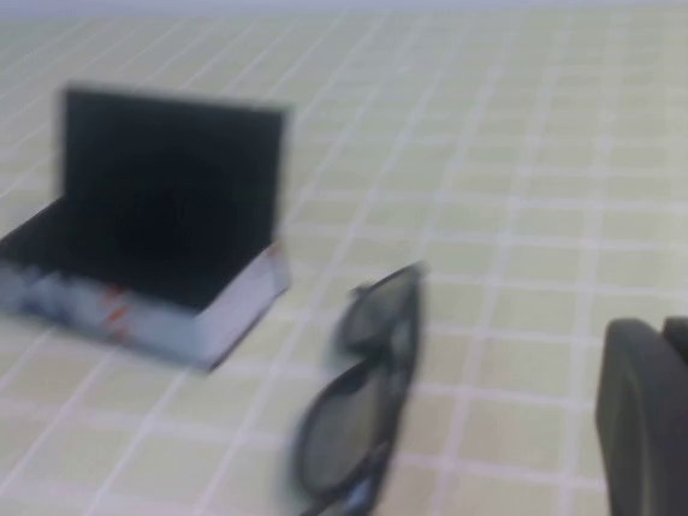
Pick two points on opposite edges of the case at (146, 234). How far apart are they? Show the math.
Real size ≈ 14.1 cm
Edge pixels: (134, 350), (161, 97)
Size in the image = √((161 − 134)² + (350 − 97)²) = 254 px
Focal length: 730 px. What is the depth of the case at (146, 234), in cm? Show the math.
Distance = focal length × real size / size in the image = 730 × 14.1 / 254 = 40.5 cm
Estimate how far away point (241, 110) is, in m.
0.394
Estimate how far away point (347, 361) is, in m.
0.387
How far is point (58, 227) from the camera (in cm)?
44.8
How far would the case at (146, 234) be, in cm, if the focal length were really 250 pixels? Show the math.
Distance = focal length × real size / size in the image = 250 × 14.1 / 254 = 13.9 cm
